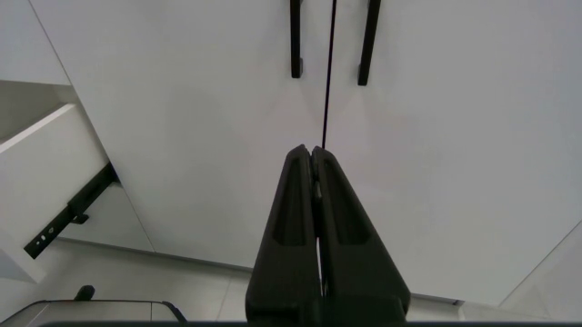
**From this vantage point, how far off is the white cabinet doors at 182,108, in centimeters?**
43.8 cm or so.

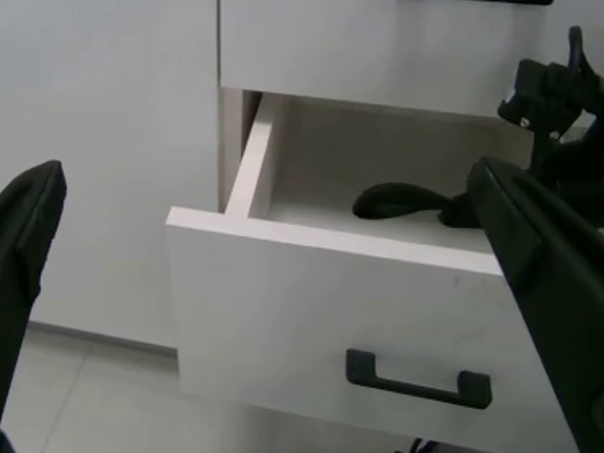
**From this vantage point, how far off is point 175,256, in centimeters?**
36.1 cm or so.

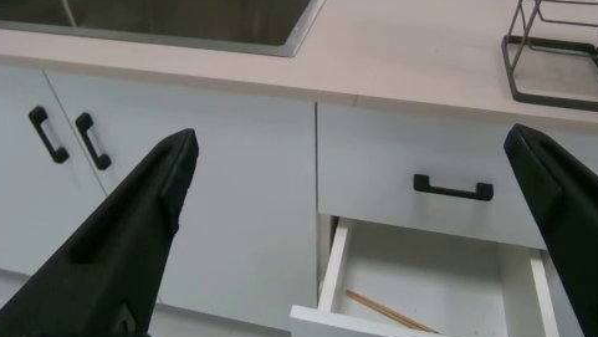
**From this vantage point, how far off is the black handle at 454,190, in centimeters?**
51.3 cm or so.

